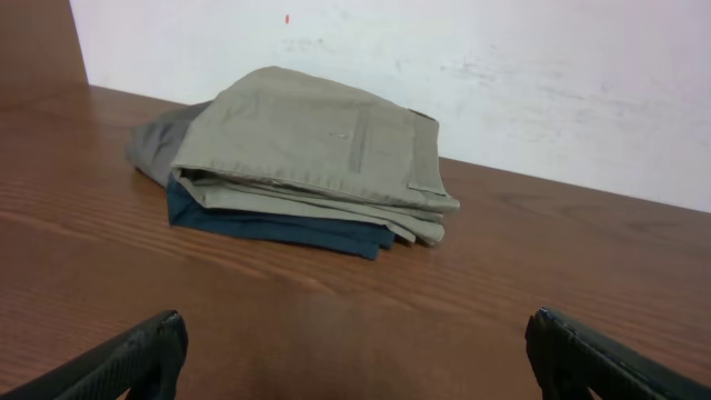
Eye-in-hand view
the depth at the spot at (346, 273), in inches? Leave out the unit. 13.5
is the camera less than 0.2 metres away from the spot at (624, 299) no
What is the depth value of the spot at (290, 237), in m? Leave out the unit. 0.360
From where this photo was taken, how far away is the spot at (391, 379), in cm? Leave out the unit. 26.0
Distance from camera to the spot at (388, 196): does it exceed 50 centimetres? no
